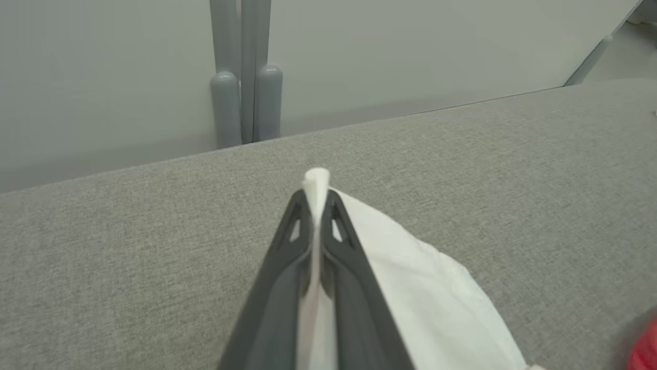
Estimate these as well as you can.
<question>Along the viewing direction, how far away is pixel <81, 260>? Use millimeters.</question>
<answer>~147 millimeters</answer>
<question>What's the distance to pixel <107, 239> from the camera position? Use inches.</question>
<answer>~6.2 inches</answer>
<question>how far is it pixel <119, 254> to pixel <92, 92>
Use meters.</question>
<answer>~0.353 meters</answer>
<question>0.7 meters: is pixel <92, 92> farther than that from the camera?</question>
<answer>no</answer>
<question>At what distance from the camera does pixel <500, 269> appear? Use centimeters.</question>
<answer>~18.4 centimeters</answer>
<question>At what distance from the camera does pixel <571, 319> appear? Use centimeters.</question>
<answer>~17.2 centimeters</answer>
